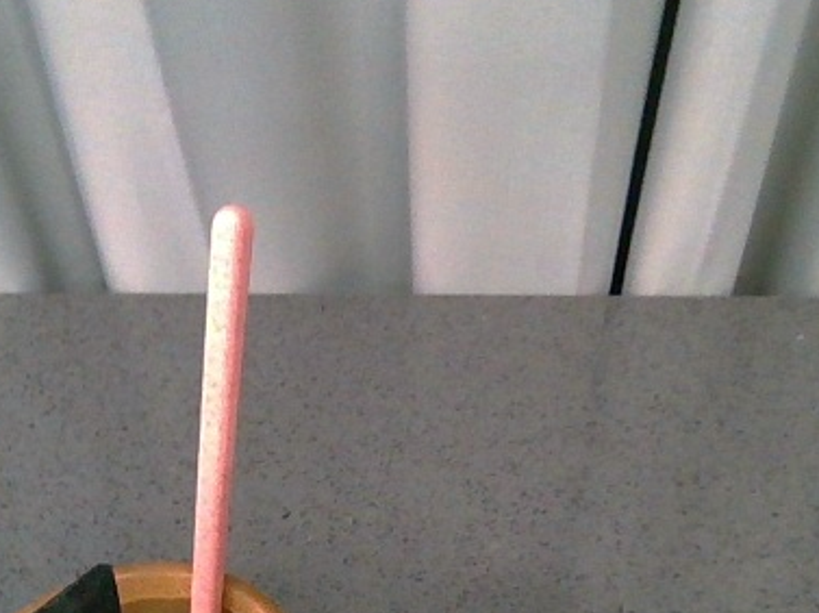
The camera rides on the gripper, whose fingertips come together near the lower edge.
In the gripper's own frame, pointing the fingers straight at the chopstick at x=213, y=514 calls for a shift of 5 centimeters to the left and 5 centimeters down.
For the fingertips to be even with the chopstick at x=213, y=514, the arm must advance 8 centimeters.
